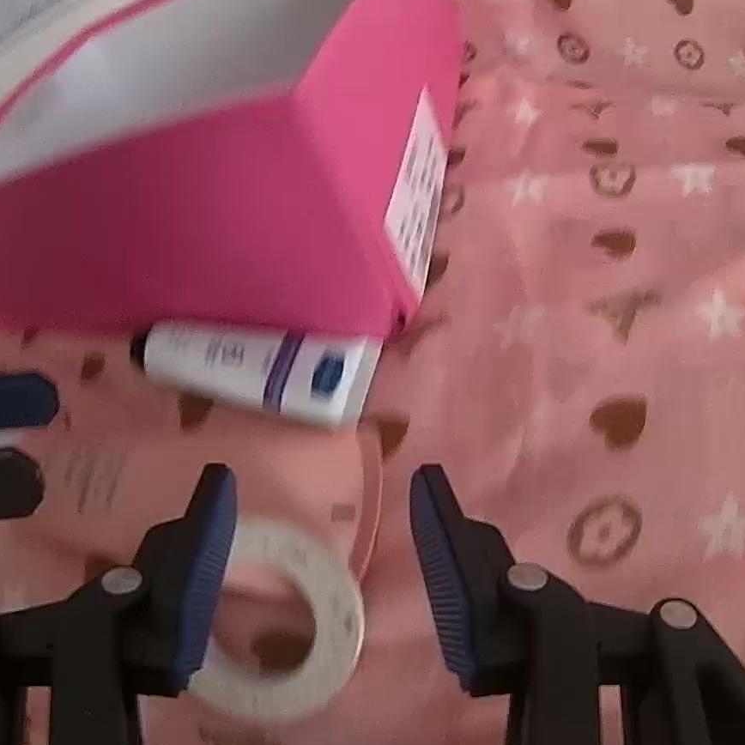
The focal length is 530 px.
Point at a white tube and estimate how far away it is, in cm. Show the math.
Location: (315, 378)
Edge pixels: (251, 406), (257, 329)
Size in pixels = √((257 − 251)² + (406 − 329)²) = 77 px
Actual size ≈ 2.9 cm
Distance = focal length × actual size ÷ size in pixels = 530 × 2.9 ÷ 77 = 20.0 cm
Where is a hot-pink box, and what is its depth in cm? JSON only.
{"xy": [234, 150], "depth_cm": 13.1}
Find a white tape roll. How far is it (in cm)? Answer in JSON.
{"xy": [277, 545], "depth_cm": 15.4}
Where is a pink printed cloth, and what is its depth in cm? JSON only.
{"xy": [711, 348], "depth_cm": 14.0}
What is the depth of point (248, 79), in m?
0.372
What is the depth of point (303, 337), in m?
0.194
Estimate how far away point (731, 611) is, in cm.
9.4
